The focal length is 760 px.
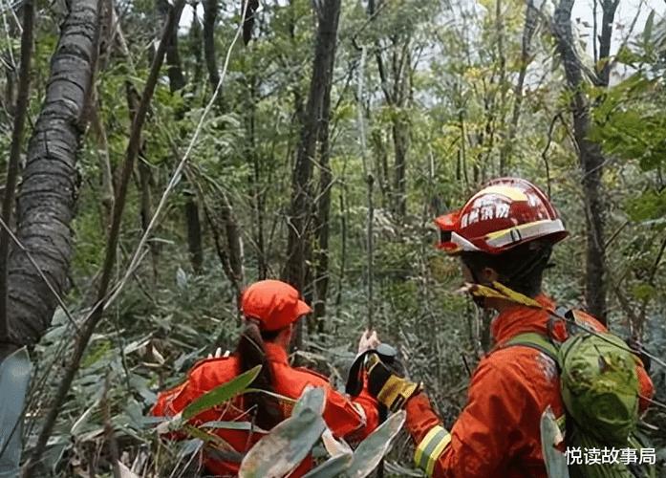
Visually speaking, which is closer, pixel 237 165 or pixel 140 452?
pixel 140 452

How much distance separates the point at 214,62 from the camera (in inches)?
312

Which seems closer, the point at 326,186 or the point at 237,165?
the point at 326,186

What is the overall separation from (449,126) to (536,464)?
7491mm

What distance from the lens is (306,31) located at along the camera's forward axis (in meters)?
8.14

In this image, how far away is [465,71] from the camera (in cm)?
888

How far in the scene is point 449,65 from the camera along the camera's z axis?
35.8ft

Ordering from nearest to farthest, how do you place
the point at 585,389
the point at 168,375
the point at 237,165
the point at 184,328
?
the point at 585,389 < the point at 168,375 < the point at 184,328 < the point at 237,165

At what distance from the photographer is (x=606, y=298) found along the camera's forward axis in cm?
489

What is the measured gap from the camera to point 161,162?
16.3 feet

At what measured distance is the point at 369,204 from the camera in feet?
10.5

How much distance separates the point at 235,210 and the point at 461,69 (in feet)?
18.1

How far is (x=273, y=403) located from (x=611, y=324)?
3.41 meters

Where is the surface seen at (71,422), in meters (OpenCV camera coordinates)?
(-0.65, 0.46, 1.89)

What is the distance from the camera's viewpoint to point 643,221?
2.95m

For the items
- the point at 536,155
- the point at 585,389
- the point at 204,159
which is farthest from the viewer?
the point at 536,155

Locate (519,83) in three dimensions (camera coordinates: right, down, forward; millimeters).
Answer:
(1781, -1484, 7238)

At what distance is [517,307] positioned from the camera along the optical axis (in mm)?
2137

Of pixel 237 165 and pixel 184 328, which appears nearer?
pixel 184 328

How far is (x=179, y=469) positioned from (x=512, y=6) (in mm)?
8914

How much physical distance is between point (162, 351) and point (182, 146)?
1.16 metres

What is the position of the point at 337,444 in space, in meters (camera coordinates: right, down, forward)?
(0.01, 0.42, 1.56)

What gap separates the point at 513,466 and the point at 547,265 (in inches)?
24.6
